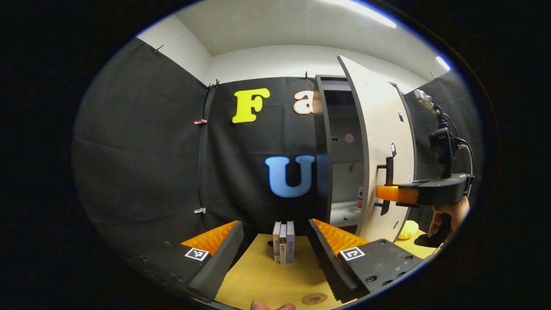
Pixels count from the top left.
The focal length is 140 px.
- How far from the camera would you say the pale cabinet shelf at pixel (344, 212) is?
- 51.5 cm
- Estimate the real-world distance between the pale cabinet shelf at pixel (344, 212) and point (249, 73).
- 134.3 cm
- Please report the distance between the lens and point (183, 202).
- 67.0 cm
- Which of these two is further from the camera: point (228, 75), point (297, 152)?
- point (228, 75)
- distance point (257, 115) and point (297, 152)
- 41.1 cm
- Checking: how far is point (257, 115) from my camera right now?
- 94.7 cm
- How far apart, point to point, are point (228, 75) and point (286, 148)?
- 96.6 cm
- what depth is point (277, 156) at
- 90.0 cm
